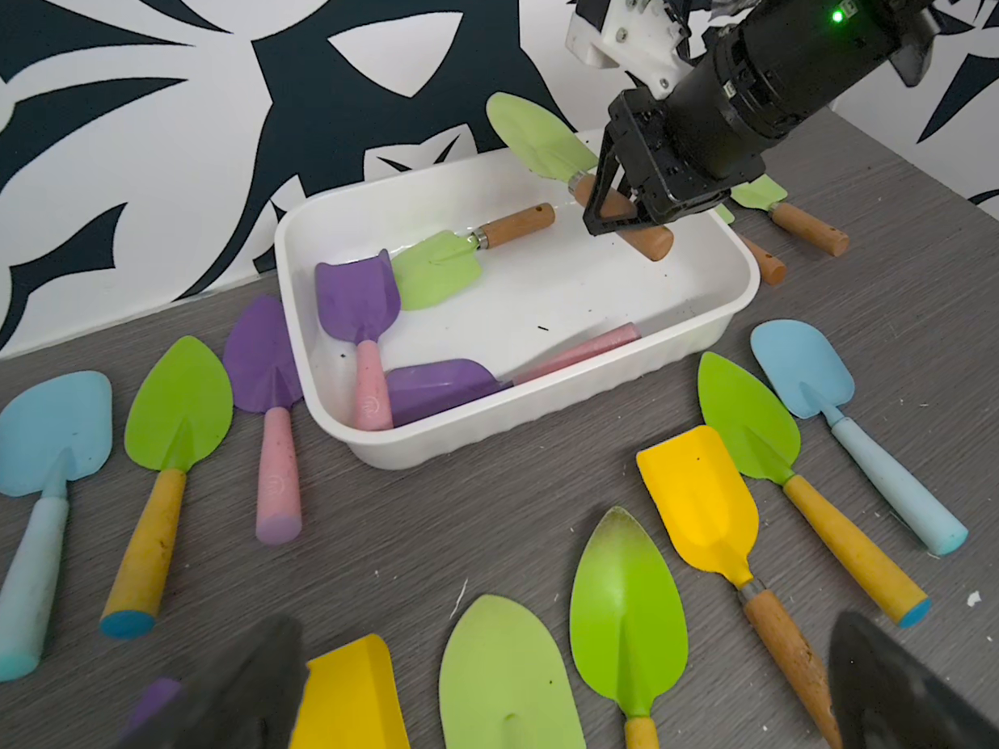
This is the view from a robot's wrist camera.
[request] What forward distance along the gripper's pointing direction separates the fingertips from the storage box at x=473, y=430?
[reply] 238 millimeters
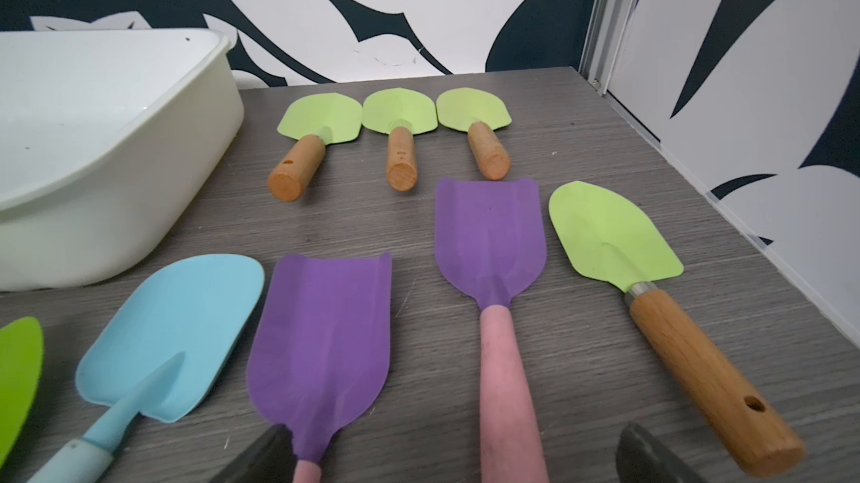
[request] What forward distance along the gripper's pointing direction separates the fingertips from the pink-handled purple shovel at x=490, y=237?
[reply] 138 millimeters
